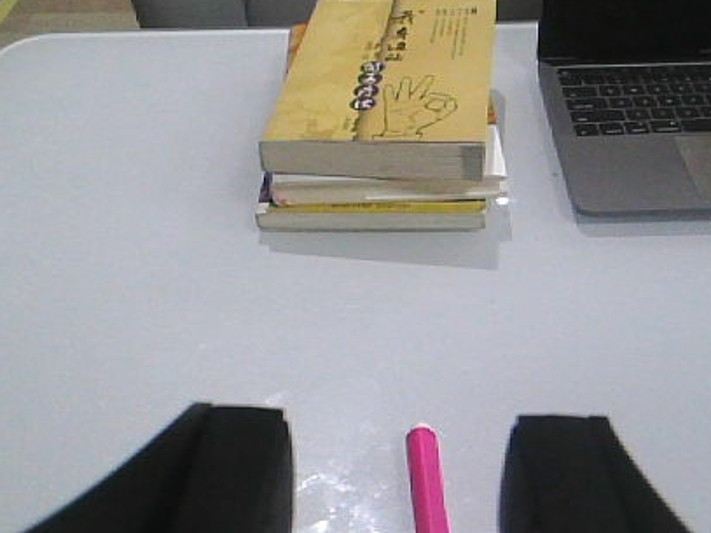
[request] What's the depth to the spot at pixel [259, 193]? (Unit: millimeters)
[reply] about 616 millimeters
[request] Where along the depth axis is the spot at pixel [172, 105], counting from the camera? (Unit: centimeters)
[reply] about 71.3 centimeters
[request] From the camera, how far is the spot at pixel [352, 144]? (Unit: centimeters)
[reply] about 54.4 centimeters
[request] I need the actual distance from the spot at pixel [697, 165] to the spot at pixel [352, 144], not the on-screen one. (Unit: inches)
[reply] about 9.9 inches
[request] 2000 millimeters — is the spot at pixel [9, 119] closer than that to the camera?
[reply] yes
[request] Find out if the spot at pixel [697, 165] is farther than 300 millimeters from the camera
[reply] yes
